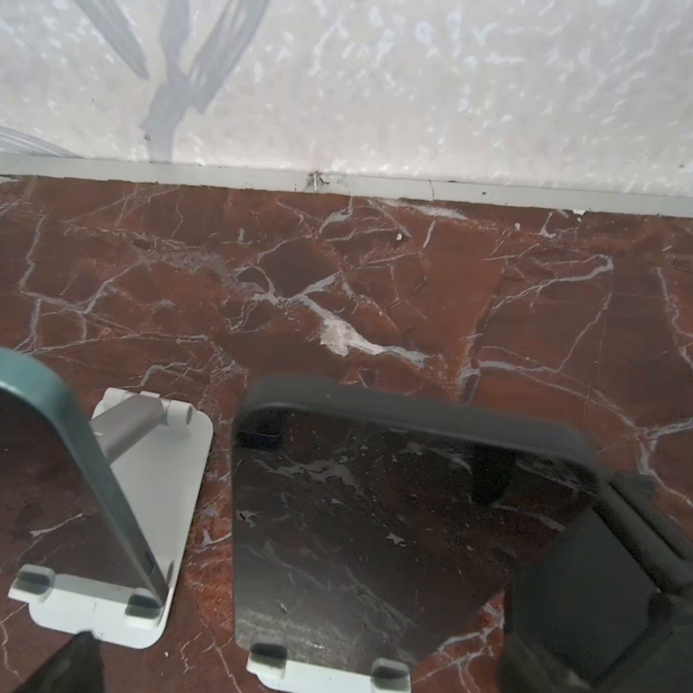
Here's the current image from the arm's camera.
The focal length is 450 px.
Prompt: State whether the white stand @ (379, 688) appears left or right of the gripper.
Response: right

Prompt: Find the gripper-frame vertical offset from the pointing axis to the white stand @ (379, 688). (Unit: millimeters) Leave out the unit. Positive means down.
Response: +90

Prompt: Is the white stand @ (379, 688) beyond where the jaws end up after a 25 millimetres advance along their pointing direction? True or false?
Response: true

